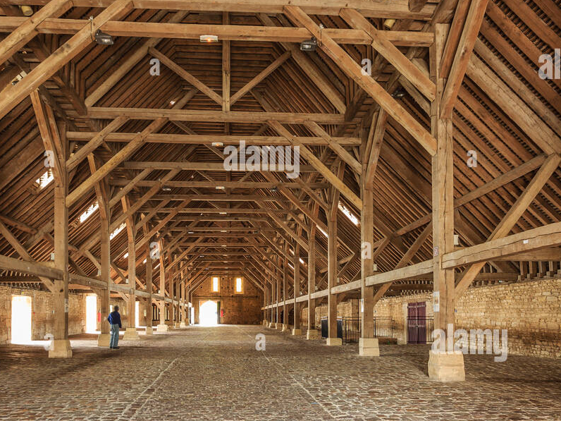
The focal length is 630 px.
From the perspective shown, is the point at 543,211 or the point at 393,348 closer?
the point at 543,211

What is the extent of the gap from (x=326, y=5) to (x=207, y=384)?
5.94m

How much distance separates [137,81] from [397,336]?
45.3 ft

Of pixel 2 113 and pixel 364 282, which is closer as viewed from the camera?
pixel 2 113

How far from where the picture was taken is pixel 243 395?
819 cm

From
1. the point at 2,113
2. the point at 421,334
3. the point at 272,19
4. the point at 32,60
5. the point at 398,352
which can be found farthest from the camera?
the point at 421,334

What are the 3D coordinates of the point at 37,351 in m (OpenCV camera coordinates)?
(-6.32, 3.66, 16.33)

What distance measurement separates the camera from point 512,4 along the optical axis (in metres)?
8.89

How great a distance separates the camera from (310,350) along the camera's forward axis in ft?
55.2

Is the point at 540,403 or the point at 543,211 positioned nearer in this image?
the point at 540,403

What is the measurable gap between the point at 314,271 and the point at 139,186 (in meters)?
7.03

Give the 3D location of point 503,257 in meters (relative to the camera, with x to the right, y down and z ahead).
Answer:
(2.97, 0.63, 8.55)

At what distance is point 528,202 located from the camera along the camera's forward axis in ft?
33.9

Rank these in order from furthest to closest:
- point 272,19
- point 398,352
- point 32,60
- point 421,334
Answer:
point 421,334 → point 398,352 → point 272,19 → point 32,60

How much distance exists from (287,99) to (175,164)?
12.8 feet

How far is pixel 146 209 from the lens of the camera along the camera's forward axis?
2380 cm

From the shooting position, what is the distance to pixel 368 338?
14.5 metres

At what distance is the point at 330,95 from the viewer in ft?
46.8

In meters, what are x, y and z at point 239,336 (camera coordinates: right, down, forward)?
(-1.73, 5.33, 26.97)

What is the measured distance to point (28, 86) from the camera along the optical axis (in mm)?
9439

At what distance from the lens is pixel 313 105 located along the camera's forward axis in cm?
1581

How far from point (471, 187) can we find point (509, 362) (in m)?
3.54

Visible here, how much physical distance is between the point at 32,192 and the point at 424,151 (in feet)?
30.4
